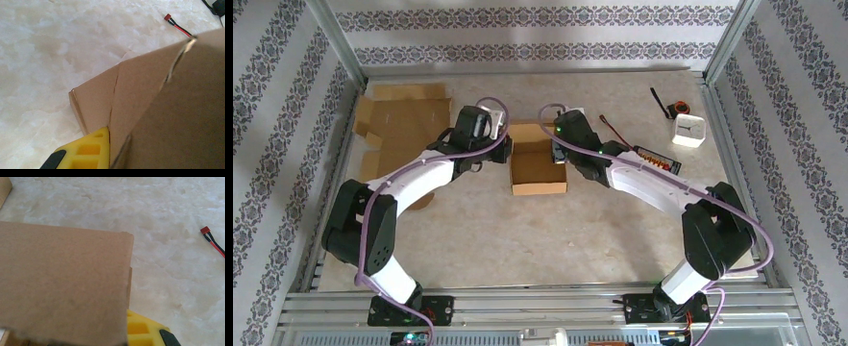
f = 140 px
[INFO] deeper object, point [183, 212] vs point [186, 295]: Point [183, 212].
[INFO] distance camera to point [55, 208]: 33 cm.
[INFO] 3D distance between point [158, 201] and point [55, 208]: 24 cm.
[INFO] which nearer point [213, 339] or point [146, 231]: Point [213, 339].
[INFO] point [168, 200] distance from lens: 31 cm.
[INFO] viewer distance to point [158, 201]: 31 cm.
[INFO] point [146, 231]–point [168, 200] distance: 10 cm.
